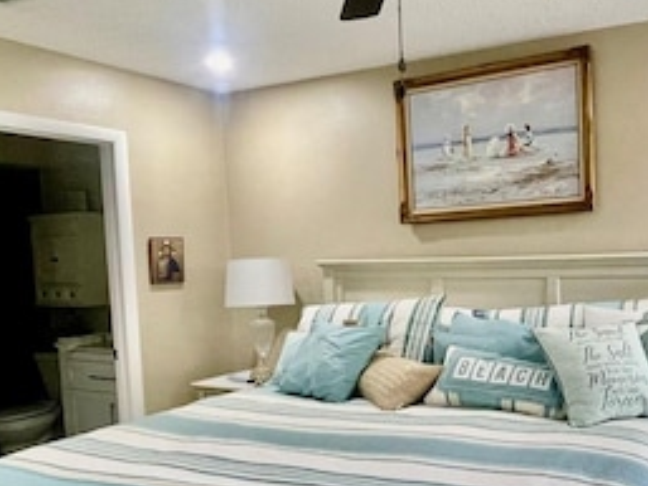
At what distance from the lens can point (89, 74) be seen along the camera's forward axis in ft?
12.5

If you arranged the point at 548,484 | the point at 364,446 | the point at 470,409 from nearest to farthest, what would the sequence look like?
the point at 548,484, the point at 364,446, the point at 470,409

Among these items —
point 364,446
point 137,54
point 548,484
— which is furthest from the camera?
point 137,54

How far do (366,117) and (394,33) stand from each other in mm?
665

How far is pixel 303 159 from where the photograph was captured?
4.07 metres

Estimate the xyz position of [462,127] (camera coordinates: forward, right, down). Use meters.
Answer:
(3.41, 0.73, -0.58)

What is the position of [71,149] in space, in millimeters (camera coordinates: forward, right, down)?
(5064, -1601, -587)

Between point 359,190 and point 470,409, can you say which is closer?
point 470,409

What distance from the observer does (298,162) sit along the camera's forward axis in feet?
13.4

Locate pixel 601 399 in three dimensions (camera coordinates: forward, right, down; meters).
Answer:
(2.12, 0.94, 0.53)

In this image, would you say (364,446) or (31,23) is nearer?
(364,446)

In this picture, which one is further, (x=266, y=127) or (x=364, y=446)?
(x=266, y=127)

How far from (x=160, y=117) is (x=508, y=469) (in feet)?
9.90

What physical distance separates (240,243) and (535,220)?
1.93 m

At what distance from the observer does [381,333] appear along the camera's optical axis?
3.00 metres

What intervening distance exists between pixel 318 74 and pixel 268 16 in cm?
91

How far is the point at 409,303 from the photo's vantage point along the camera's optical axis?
122 inches

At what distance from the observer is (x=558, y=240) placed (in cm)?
314

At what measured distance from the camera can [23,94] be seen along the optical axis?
139 inches

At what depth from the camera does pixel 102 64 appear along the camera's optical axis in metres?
3.85

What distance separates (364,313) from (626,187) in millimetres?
1352

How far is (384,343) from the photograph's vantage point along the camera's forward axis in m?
3.00

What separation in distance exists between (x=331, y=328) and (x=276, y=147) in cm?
150
